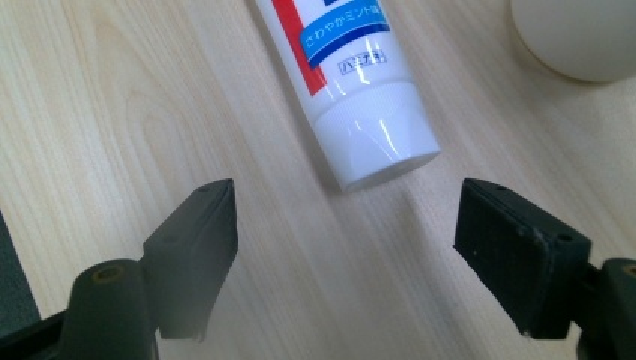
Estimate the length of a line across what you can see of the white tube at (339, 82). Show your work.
Real span ≈ 3.7 cm
Opposite edges: (301, 99), (403, 55)
Span in pixels = √((403 - 301)² + (99 - 55)²) = 111 px
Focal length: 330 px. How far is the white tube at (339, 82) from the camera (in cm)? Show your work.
Distance from the camera = focal length × real span / span in pixels = 330 × 3.7 / 111 = 11.0 cm
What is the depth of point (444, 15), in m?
0.143
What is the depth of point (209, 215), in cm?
7.8
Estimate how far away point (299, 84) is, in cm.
11.3
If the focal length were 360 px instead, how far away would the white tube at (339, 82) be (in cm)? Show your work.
Distance from the camera = focal length × real span / span in pixels = 360 × 3.7 / 111 = 12.0 cm
